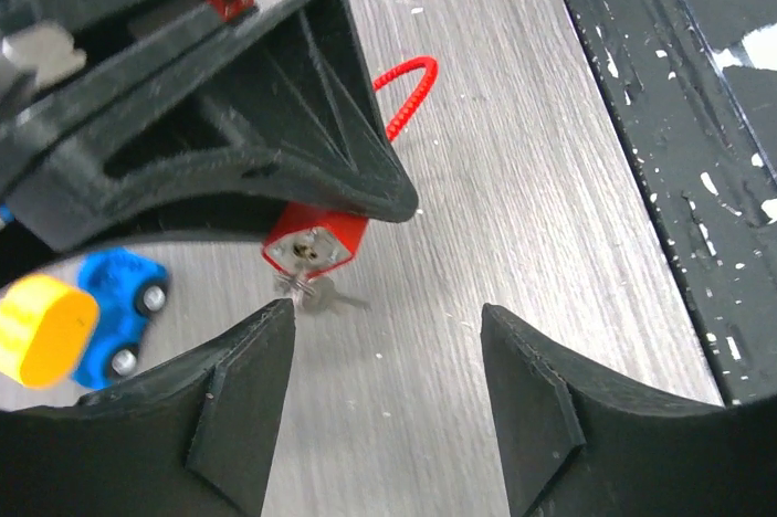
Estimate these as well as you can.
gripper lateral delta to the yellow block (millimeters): 208 to the left
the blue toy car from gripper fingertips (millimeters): 268
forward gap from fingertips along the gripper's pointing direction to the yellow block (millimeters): 64
